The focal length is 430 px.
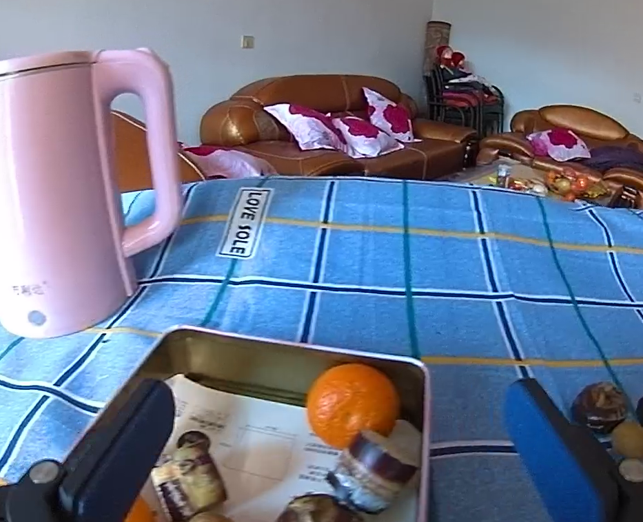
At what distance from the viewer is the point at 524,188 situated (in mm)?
1777

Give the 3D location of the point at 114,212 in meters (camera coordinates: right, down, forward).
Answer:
(-0.168, -0.039, 0.311)

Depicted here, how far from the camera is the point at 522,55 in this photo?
11.512ft

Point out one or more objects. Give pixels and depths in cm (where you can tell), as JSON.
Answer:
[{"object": "pink kettle", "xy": [63, 190], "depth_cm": 26.2}, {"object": "small yellow-brown fruit", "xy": [633, 438], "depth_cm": 17.7}, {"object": "dark brown fruit", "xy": [599, 406], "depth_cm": 20.3}, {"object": "pink tin box", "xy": [414, 489]}]

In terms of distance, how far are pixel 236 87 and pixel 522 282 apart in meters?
2.589

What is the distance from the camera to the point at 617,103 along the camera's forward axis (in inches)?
120.90

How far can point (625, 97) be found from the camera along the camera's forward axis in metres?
2.997

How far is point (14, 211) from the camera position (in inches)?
9.71

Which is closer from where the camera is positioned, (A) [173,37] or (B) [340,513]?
(B) [340,513]

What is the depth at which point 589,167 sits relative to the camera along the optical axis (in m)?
2.750

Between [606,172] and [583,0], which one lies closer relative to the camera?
[606,172]

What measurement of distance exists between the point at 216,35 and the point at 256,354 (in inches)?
102.25

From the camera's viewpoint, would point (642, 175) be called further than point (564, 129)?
No

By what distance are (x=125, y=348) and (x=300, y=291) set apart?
0.146 meters

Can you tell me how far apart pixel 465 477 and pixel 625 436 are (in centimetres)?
10.1

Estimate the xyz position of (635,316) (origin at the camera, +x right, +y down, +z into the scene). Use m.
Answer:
(0.289, 0.051, 0.309)

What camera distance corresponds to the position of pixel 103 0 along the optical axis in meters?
1.684

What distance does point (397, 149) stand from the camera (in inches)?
105.36
